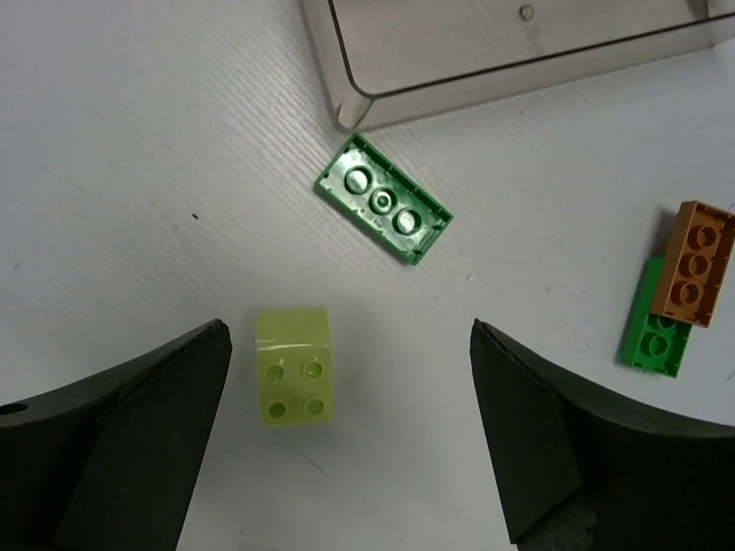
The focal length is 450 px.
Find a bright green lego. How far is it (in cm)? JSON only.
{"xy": [292, 338], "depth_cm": 19.3}
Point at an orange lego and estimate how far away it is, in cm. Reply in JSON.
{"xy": [701, 246], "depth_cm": 24.1}
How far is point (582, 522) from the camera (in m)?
0.07
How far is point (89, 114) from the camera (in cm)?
20.4
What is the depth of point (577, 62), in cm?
21.3
